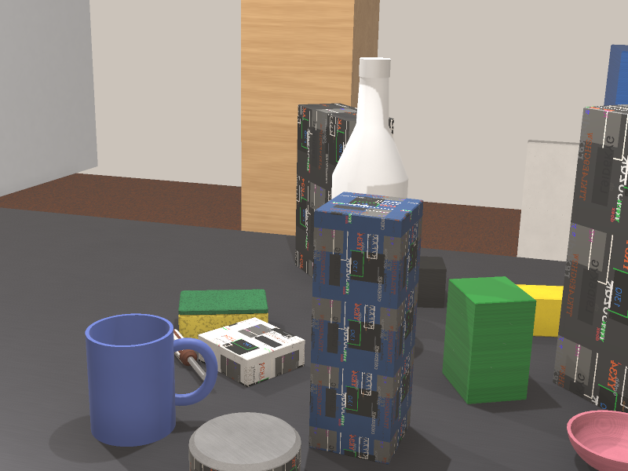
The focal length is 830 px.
- Quick one: depth of the mug @ 138,378? I need it in inches.
- 26.2 inches, roughly.
- For this image, determine the depth of the box @ 363,323. I need it in inches.
- The box @ 363,323 sits about 25.1 inches away.
- Camera-wise, the sponge @ 218,309 or pixel 334,0, which is closer?
- Looks like the sponge @ 218,309.
- Where along the depth axis is pixel 622,356, counting from the camera? I need it in inches.
- The depth is 28.8 inches.
